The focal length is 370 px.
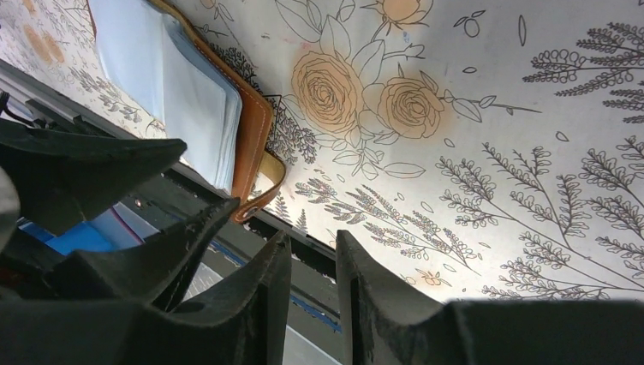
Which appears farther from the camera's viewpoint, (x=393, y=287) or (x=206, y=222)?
(x=206, y=222)

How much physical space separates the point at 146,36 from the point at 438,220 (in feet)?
0.641

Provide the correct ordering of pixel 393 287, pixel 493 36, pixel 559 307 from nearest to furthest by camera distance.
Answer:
1. pixel 559 307
2. pixel 393 287
3. pixel 493 36

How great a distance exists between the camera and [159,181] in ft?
1.192

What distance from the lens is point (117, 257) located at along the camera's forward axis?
110 millimetres

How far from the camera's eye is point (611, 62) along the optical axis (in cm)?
10.1

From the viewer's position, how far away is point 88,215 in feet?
0.588

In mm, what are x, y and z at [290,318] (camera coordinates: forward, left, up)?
(346, 30, -128)

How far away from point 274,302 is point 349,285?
0.067 ft

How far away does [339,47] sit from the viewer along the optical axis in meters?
0.151

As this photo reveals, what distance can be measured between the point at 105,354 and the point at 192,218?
5.35 inches

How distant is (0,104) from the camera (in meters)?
0.516

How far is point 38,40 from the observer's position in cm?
35.7

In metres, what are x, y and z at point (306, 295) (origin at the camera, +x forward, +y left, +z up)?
(0.303, 0.013, -0.093)

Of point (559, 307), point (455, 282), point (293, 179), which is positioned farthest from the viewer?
point (293, 179)

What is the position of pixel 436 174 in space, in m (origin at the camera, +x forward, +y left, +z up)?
(0.157, -0.048, 0.003)

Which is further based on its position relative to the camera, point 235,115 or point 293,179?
point 293,179

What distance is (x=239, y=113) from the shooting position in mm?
192

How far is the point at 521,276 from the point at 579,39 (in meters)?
0.099

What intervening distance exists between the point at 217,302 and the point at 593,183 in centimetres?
12.1

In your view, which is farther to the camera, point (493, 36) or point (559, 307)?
point (493, 36)

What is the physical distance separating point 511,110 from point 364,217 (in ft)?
0.318

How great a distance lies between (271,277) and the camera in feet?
0.308
